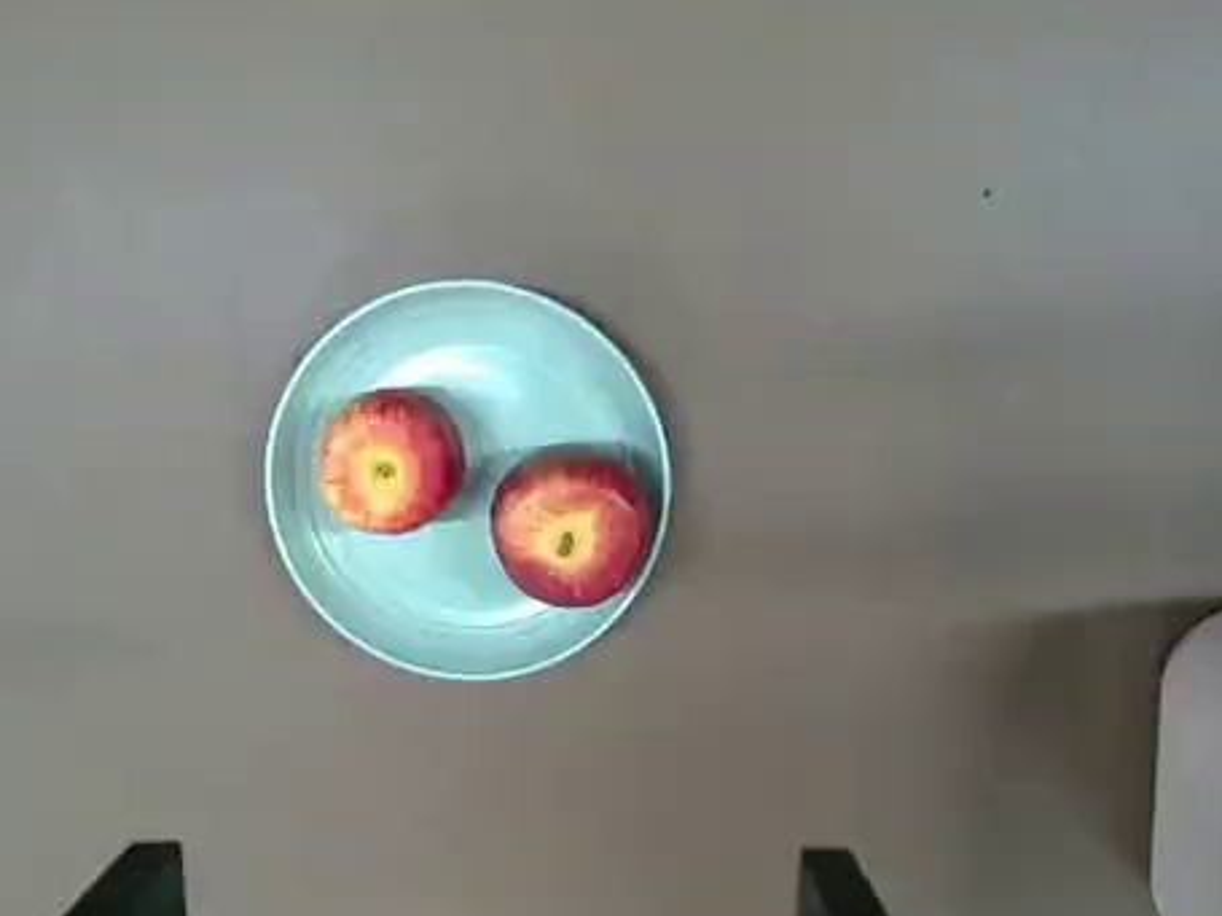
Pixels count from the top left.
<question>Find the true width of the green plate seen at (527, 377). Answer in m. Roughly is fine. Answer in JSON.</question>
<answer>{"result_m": 0.20}</answer>
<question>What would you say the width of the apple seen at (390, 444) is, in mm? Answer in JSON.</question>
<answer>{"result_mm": 64}</answer>
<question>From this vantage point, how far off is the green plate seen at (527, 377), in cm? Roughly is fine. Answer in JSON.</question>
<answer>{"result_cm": 52}</answer>
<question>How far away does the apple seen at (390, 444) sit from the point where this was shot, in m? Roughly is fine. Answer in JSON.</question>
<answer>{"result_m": 0.47}</answer>
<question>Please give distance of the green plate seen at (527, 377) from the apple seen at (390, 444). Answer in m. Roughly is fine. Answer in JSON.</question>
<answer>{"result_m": 0.09}</answer>
